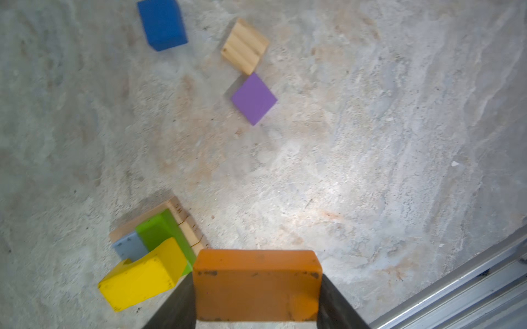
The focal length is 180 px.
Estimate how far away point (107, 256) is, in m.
0.21
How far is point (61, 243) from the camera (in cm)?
20.6
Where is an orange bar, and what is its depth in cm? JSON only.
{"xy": [249, 284], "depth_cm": 8.2}
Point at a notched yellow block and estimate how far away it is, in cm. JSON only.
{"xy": [138, 280], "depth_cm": 14.4}
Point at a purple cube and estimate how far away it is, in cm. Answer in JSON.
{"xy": [253, 98], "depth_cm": 15.9}
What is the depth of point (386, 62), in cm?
16.6
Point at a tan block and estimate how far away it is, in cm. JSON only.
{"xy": [246, 45], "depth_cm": 15.2}
